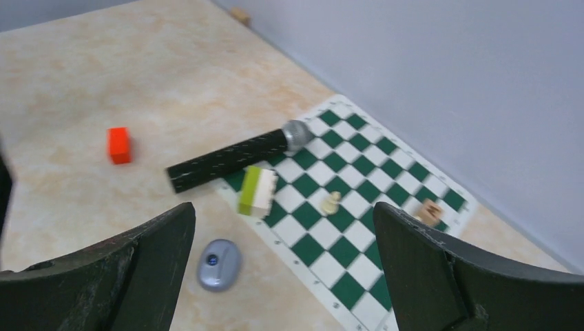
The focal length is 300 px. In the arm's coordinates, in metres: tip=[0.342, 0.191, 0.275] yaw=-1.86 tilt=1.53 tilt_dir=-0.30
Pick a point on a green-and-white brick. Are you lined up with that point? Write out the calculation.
Green-and-white brick: at (258, 191)
Going straight down, the gripper lands at: (242, 318)
Offset right in the image ≈ 0.004 m
Offset up in the image ≈ 0.154 m
Image right, in the arm's axes = (cos(yaw), sin(yaw)) = (cos(-1.86), sin(-1.86)) = (-0.285, -0.958)
Image up, in the arm's axes = (-sin(yaw), cos(yaw)) = (0.958, -0.285)
Move = offset right · image right + offset up · image up = 0.004 · (-0.285, -0.958) + 0.154 · (0.958, -0.285) = (0.146, -0.048) m
New position = tip + move = (0.342, 0.191) + (0.146, -0.048) = (0.488, 0.143) m
Distance to move = √(0.146² + (-0.048)²) = 0.154 m
Lined up (within 0.02 m)? 0.154 ≥ 0.02, so no
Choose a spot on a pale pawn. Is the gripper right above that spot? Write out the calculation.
Pale pawn: at (332, 201)
Going straight down, the gripper lands at: (242, 318)
Offset right in the image ≈ 0.114 m
Offset up in the image ≈ 0.154 m
Image right, in the arm's axes = (cos(yaw), sin(yaw)) = (cos(-1.86), sin(-1.86)) = (-0.285, -0.958)
Image up, in the arm's axes = (-sin(yaw), cos(yaw)) = (0.958, -0.285)
Move = offset right · image right + offset up · image up = 0.114 · (-0.285, -0.958) + 0.154 · (0.958, -0.285) = (0.115, -0.153) m
New position = tip + move = (0.342, 0.191) + (0.115, -0.153) = (0.457, 0.038) m
Distance to move = √(0.115² + (-0.153)²) = 0.191 m
Lined up (within 0.02 m)? 0.191 ≥ 0.02, so no
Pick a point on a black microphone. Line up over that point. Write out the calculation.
Black microphone: at (235, 161)
Going straight down, the gripper lands at: (242, 318)
Offset right in the image ≈ -0.033 m
Offset up in the image ≈ 0.201 m
Image right, in the arm's axes = (cos(yaw), sin(yaw)) = (cos(-1.86), sin(-1.86)) = (-0.285, -0.958)
Image up, in the arm's axes = (-sin(yaw), cos(yaw)) = (0.958, -0.285)
Move = offset right · image right + offset up · image up = -0.033 · (-0.285, -0.958) + 0.201 · (0.958, -0.285) = (0.202, -0.026) m
New position = tip + move = (0.342, 0.191) + (0.202, -0.026) = (0.544, 0.165) m
Distance to move = √(0.202² + (-0.026)²) = 0.204 m
Lined up to begin with (within 0.02 m)? 0.204 ≥ 0.02, so no
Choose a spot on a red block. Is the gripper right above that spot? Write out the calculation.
Red block: at (118, 145)
Going straight down, the gripper lands at: (242, 318)
Offset right in the image ≈ -0.200 m
Offset up in the image ≈ 0.212 m
Image right, in the arm's axes = (cos(yaw), sin(yaw)) = (cos(-1.86), sin(-1.86)) = (-0.285, -0.958)
Image up, in the arm's axes = (-sin(yaw), cos(yaw)) = (0.958, -0.285)
Move = offset right · image right + offset up · image up = -0.200 · (-0.285, -0.958) + 0.212 · (0.958, -0.285) = (0.260, 0.131) m
New position = tip + move = (0.342, 0.191) + (0.260, 0.131) = (0.602, 0.322) m
Distance to move = √(0.260² + 0.131²) = 0.291 m
Lined up (within 0.02 m)? 0.291 ≥ 0.02, so no
